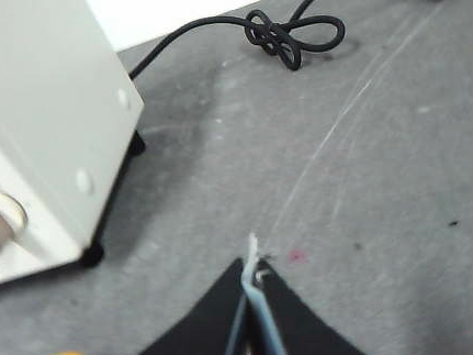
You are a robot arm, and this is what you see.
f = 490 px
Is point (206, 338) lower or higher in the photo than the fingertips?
lower
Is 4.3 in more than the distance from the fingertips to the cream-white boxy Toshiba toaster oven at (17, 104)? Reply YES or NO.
NO
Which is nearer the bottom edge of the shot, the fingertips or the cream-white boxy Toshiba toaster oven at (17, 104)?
the fingertips
